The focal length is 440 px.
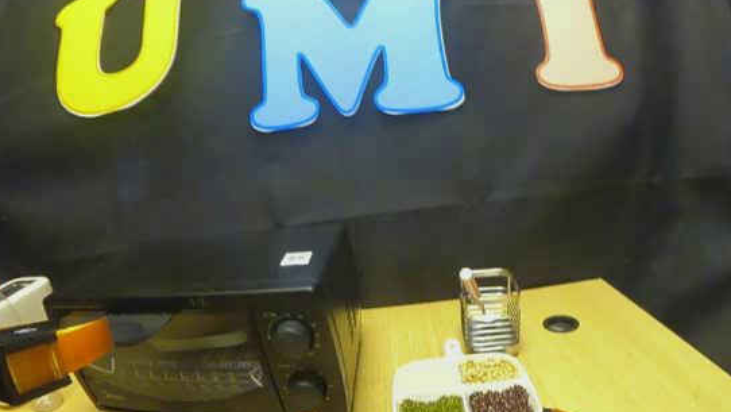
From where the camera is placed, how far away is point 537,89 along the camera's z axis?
24.14 inches

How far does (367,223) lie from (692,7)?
776mm

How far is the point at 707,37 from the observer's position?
1.872ft

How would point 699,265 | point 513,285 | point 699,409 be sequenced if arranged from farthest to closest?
1. point 699,265
2. point 513,285
3. point 699,409

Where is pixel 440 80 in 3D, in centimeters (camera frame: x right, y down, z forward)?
(10.7, -21.4, 61.4)

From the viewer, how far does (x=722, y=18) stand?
1.836 feet

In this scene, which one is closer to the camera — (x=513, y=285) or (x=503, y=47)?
(x=513, y=285)

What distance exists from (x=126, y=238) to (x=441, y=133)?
0.559 metres

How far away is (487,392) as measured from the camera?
1.305 feet

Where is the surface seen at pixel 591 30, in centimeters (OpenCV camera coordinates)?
(36.2, -34.6, 59.7)

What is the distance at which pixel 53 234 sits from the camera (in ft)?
2.203

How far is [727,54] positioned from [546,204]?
53.8cm

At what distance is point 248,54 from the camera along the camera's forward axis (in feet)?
2.041

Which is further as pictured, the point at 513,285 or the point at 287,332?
the point at 513,285

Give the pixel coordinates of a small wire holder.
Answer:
[488, 307]

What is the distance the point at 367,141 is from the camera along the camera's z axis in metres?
0.632

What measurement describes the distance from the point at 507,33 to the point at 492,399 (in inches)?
23.14

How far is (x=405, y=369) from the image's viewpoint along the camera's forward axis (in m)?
0.471
